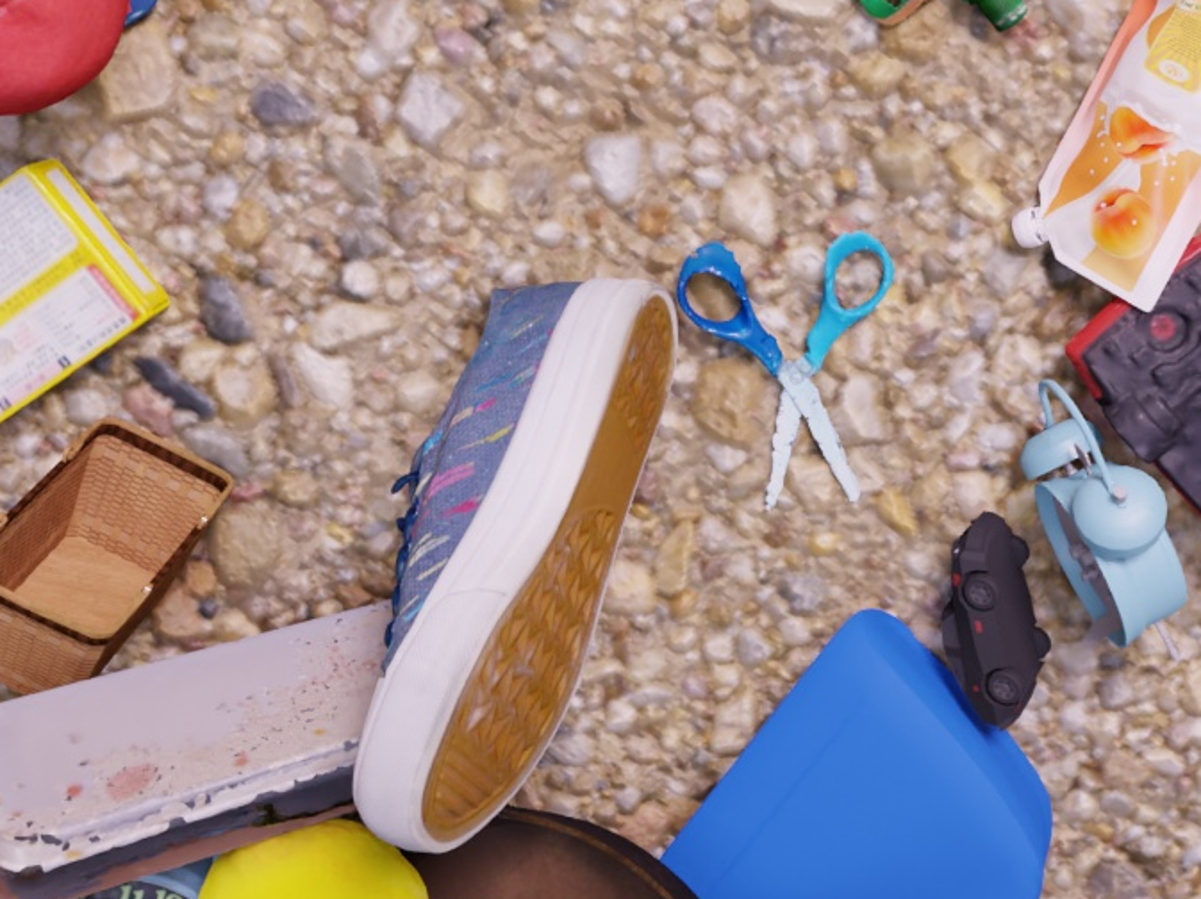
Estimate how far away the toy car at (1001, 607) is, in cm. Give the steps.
Edge pixels: (968, 526), (1015, 721)
Real size ≈ 8.5 cm
Apparent size = √((1015 - 968)² + (721 - 526)²) = 201 px
Focal length ≈ 1640 px
Depth = focal length · real size / apparent size = 1640 · 8.5 / 201 = 69.4 cm
